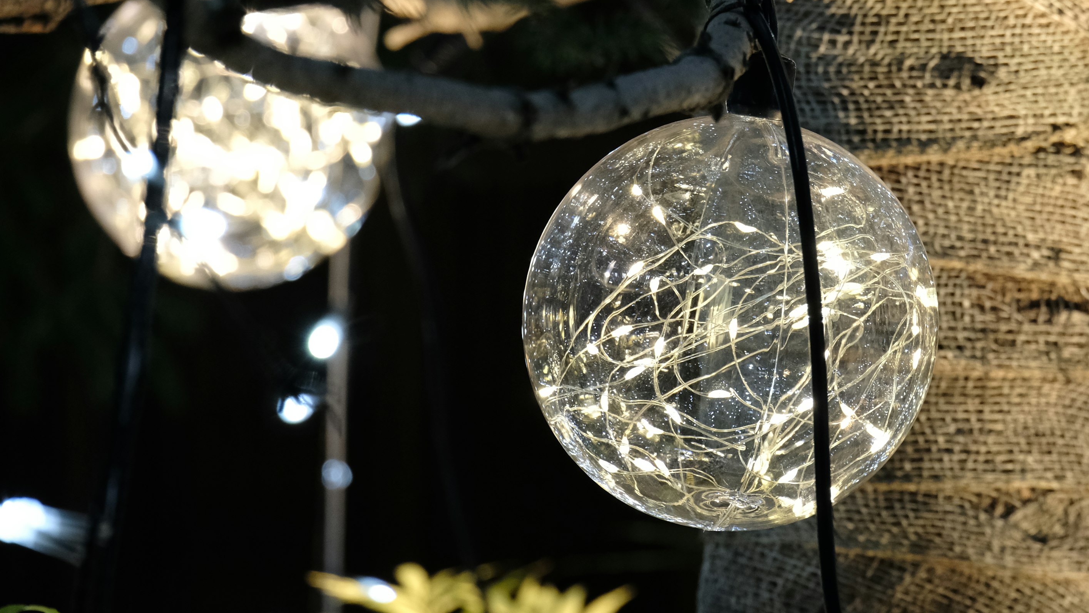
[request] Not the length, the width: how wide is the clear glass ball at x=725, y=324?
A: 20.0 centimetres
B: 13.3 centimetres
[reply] A
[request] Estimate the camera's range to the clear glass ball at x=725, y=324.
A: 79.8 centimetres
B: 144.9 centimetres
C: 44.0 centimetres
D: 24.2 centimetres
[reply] A
